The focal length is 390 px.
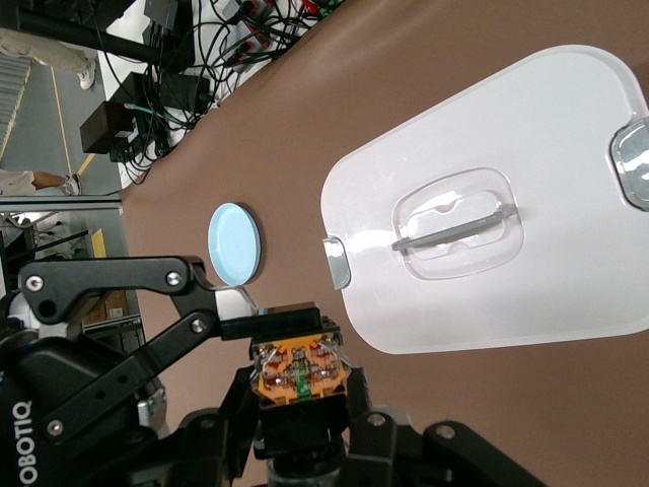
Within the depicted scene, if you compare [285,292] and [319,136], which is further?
[285,292]

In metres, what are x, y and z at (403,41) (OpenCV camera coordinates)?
(0.110, -0.296, 0.565)

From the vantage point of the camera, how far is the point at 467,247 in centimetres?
37.2

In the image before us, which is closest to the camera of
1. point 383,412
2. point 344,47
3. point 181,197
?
point 383,412

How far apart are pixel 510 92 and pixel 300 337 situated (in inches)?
11.82

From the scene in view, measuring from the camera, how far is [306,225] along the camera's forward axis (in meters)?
0.729

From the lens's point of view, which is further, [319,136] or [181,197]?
[181,197]

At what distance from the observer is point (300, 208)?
736 millimetres

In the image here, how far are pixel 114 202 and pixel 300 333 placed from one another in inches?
52.48

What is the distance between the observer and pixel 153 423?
0.160 meters

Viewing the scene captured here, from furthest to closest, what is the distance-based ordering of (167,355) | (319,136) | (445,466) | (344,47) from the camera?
(319,136), (344,47), (167,355), (445,466)

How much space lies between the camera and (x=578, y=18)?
426mm

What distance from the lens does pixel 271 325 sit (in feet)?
0.506

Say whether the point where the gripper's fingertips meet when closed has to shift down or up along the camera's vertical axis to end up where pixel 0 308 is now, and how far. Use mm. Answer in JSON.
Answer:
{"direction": "up", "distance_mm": 33}

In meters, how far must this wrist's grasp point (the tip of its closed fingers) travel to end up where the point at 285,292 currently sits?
0.627

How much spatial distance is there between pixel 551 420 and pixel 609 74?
39.8 centimetres

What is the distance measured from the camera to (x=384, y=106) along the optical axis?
59.5 cm

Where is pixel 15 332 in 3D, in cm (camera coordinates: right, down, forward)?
(-12.7, 3.6, 15.9)

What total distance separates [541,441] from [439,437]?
49.2 cm

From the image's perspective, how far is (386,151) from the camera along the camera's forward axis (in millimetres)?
421

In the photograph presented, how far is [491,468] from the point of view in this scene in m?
0.093

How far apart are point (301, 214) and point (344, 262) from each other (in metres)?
0.285

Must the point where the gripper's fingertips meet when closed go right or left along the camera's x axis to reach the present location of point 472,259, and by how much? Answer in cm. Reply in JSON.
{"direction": "right", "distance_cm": 14.8}

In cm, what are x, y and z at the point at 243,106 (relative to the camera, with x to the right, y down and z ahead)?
(-17.5, -29.2, 82.2)

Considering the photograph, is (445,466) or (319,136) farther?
(319,136)

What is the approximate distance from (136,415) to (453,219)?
0.314 metres

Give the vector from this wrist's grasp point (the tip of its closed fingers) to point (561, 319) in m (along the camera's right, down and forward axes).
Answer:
(0.205, 0.002, 0.160)
